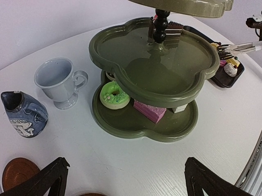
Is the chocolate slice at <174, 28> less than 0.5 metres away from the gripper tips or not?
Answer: yes
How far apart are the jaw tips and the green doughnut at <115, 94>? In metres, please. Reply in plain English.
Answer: Around 0.232 metres to the green doughnut at <115, 94>.
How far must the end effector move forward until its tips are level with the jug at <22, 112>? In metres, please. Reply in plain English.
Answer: 0.119 metres ahead.
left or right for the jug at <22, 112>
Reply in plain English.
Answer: Hmm, left.
